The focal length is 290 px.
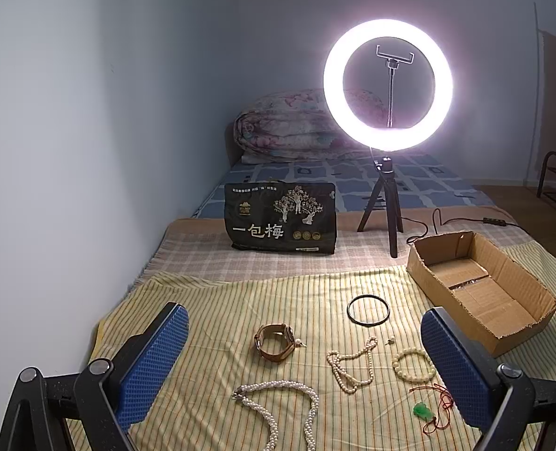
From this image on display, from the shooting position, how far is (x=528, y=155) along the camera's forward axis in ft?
5.21

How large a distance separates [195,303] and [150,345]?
42.3cm

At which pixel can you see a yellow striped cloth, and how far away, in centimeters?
[206,305], 47.5 centimeters

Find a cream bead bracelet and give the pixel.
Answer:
[413, 363]

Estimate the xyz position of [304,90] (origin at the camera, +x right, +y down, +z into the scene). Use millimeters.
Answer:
(113, -627, 1234)

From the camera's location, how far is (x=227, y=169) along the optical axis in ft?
4.25

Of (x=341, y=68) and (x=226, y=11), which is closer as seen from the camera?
(x=341, y=68)

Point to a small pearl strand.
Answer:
(350, 366)

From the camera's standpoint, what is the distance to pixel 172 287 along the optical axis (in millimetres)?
523

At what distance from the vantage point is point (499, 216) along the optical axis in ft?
2.19

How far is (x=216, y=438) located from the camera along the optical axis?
0.27 meters

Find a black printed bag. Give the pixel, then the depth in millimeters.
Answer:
(281, 222), 595 millimeters

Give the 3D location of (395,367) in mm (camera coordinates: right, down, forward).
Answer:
(152, 191, 328)

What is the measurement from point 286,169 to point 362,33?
0.82m

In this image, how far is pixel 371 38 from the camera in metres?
0.41

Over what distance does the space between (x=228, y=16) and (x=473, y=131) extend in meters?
1.73

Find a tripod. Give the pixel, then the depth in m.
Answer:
(388, 192), 0.561 m

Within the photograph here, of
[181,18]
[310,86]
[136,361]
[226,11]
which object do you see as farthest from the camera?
[310,86]

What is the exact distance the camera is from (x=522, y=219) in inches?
50.09

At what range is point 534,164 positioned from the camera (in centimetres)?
160.4

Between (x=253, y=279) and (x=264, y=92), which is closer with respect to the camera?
(x=253, y=279)

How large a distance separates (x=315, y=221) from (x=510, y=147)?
6.693 ft

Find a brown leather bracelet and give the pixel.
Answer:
(274, 343)
